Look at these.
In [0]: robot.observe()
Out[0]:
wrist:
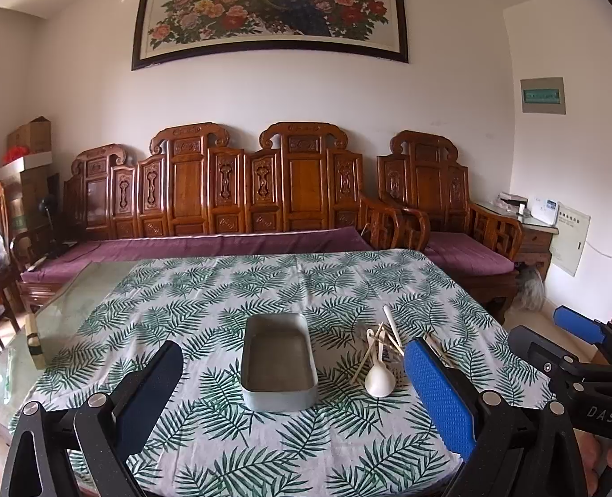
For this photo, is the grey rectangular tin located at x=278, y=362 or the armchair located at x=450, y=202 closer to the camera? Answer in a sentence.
Out of the grey rectangular tin located at x=278, y=362 and the armchair located at x=450, y=202, closest to the camera is the grey rectangular tin.
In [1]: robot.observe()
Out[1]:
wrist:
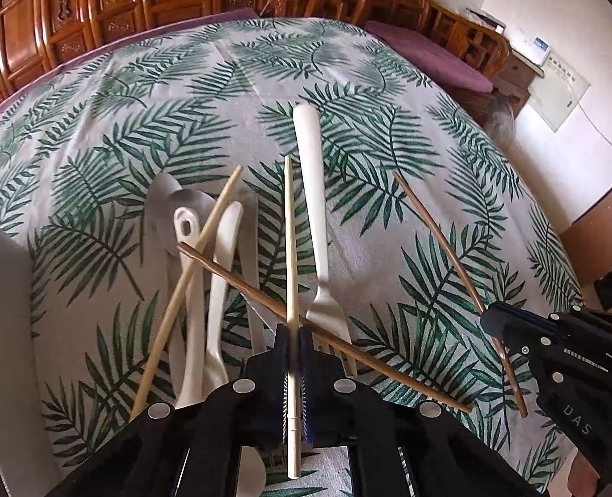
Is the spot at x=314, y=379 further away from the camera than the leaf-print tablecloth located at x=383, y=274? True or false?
false
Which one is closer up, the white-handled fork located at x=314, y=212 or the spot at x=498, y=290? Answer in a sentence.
Of the spot at x=498, y=290 and the white-handled fork located at x=314, y=212, the one nearer the lens is the white-handled fork located at x=314, y=212.
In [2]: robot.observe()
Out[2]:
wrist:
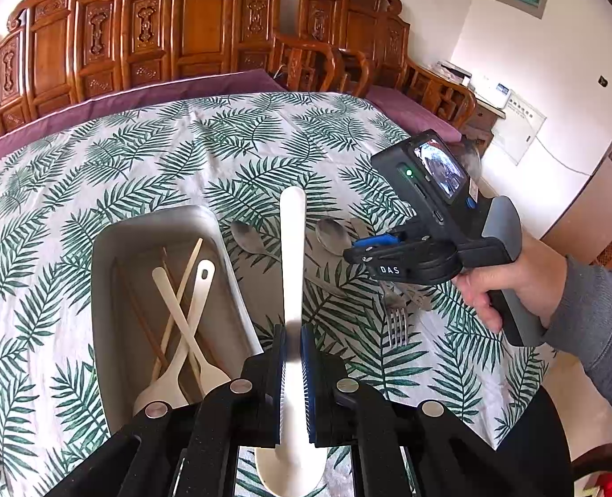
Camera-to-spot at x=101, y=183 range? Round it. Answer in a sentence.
In camera coordinates, the spot at x=101, y=183 has a depth of 0.3 meters.
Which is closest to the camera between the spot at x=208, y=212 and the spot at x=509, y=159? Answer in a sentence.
Comparing the spot at x=208, y=212 and the spot at x=509, y=159, the smaller distance from the camera belongs to the spot at x=208, y=212.
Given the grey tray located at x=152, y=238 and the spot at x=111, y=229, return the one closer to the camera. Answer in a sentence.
Looking at the grey tray located at x=152, y=238 and the spot at x=111, y=229, what sits nearer the lens is the spot at x=111, y=229.
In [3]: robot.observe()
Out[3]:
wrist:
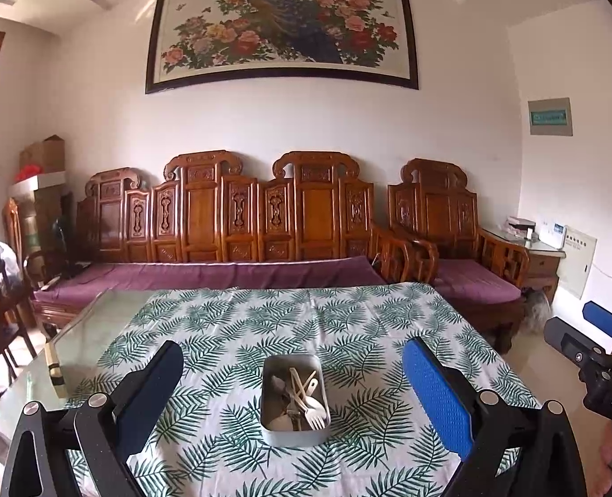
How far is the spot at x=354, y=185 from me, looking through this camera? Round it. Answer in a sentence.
From the viewpoint of this photo, the spot at x=354, y=185 is 1.6 meters away.
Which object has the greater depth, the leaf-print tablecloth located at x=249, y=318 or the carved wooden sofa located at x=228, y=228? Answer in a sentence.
In terms of distance to the camera, between the leaf-print tablecloth located at x=249, y=318 and the carved wooden sofa located at x=228, y=228 the larger belongs to the carved wooden sofa.
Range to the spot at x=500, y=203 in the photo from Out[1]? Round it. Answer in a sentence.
Looking through the camera, the spot at x=500, y=203 in the photo from Out[1] is about 0.2 meters away.
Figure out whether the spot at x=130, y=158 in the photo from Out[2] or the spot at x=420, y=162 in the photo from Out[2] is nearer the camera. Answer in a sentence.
In the depth comparison of the spot at x=420, y=162 in the photo from Out[2] and the spot at x=130, y=158 in the photo from Out[2], the closer one is the spot at x=420, y=162 in the photo from Out[2].
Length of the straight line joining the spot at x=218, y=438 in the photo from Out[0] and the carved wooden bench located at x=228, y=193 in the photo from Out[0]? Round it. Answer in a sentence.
The estimated distance from the carved wooden bench located at x=228, y=193 in the photo from Out[0] to the spot at x=218, y=438 in the photo from Out[0] is 1.4 meters.
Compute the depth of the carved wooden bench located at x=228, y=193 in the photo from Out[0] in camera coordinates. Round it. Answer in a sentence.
The distance from the camera to the carved wooden bench located at x=228, y=193 in the photo from Out[0] is 1.6 meters.
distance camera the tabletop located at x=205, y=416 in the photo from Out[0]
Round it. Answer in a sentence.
The depth of the tabletop located at x=205, y=416 in the photo from Out[0] is 0.4 meters.
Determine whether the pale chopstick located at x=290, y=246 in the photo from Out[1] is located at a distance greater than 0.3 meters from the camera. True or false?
false
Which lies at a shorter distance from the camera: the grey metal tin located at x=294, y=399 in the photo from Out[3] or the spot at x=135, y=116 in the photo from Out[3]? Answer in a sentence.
Depth-wise, of the grey metal tin located at x=294, y=399 in the photo from Out[3] and the spot at x=135, y=116 in the photo from Out[3], the nearer is the grey metal tin located at x=294, y=399 in the photo from Out[3].
